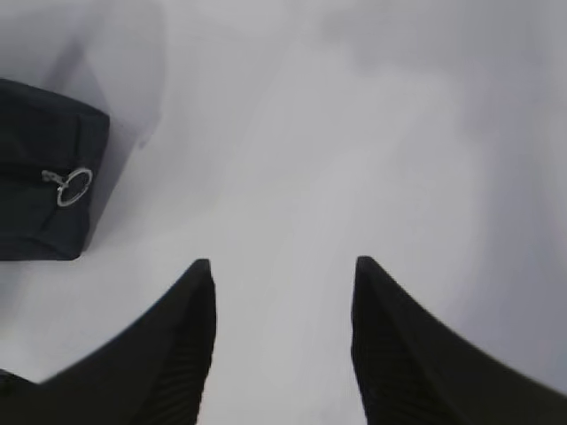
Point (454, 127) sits 15.9 inches from the camera.
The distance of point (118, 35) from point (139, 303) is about 9.4 inches.
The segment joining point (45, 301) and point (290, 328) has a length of 8.2 inches.
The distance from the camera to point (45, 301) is 14.6 inches.
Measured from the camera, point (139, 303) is 14.7 inches away.
